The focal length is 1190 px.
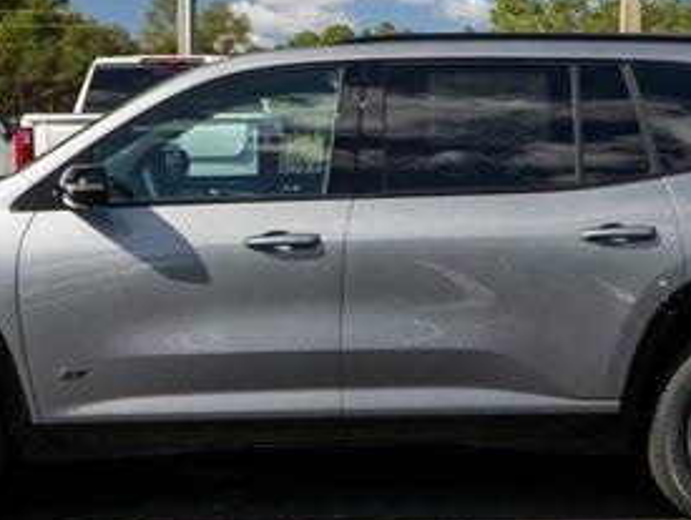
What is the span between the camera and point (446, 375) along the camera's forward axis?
4.24 metres

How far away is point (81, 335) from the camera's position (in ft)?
13.6

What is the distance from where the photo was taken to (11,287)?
13.4 ft

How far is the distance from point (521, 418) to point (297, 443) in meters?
0.81

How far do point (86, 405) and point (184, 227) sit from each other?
72 centimetres

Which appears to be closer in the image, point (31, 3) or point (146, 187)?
point (146, 187)

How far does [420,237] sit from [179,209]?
2.78 feet

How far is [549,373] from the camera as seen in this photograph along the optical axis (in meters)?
4.27

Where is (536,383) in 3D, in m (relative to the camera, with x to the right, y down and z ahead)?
(0.68, 0.44, 4.27)

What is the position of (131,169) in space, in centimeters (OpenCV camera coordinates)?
(-77, -32, 427)

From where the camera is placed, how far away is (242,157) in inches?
170

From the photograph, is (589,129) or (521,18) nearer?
(589,129)

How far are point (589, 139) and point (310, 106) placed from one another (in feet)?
3.34

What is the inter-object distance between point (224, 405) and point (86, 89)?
9494 mm

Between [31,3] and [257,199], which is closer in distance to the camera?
[257,199]

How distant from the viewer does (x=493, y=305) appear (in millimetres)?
4200

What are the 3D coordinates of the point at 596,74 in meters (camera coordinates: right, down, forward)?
(0.92, -0.68, 4.43)

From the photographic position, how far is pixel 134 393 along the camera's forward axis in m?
4.18

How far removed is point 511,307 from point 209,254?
3.51 feet

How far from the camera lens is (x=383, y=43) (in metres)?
4.48

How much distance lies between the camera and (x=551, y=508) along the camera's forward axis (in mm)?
4712
